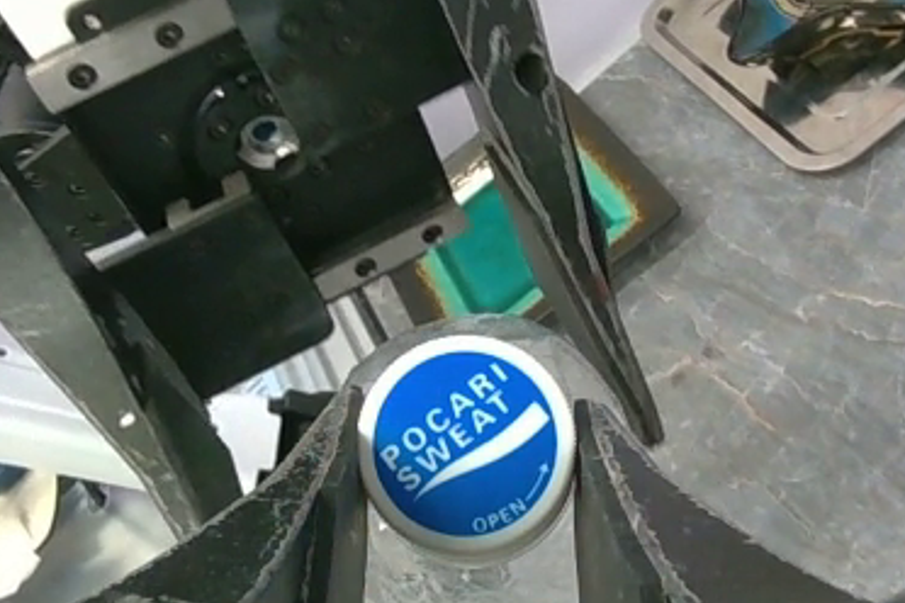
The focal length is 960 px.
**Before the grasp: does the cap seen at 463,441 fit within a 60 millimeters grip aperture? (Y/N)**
Y

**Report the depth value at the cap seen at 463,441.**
0.129 meters

